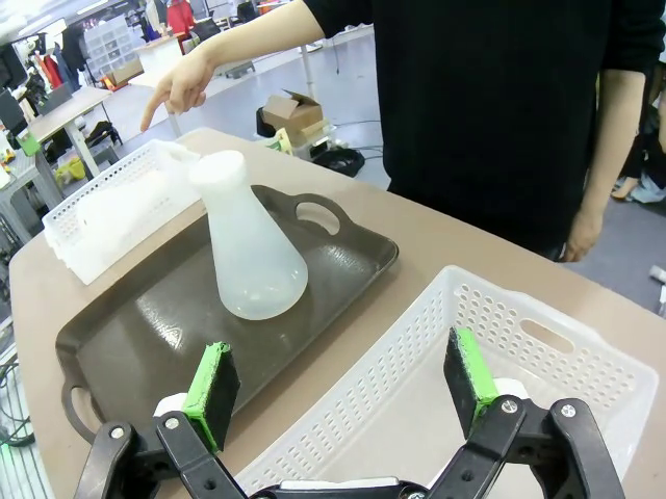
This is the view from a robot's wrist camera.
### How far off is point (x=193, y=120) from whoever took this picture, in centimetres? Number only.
351.0

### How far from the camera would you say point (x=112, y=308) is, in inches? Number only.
17.8

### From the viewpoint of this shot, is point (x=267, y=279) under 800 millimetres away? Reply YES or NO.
YES

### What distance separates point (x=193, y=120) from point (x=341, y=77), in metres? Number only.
1.594

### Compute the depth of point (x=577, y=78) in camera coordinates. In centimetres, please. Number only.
34.2

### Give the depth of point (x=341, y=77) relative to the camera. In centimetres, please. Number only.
359.3

